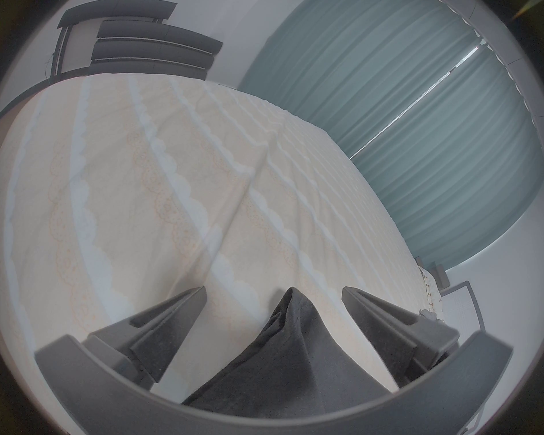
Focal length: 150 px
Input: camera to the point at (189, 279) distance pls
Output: The depth is 8.3 cm.
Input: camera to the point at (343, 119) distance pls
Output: The depth is 112.4 cm.
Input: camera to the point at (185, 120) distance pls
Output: The depth is 16.0 cm.
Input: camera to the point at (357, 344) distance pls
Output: The depth is 13.4 cm.
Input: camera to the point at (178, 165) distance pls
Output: The depth is 12.2 cm.
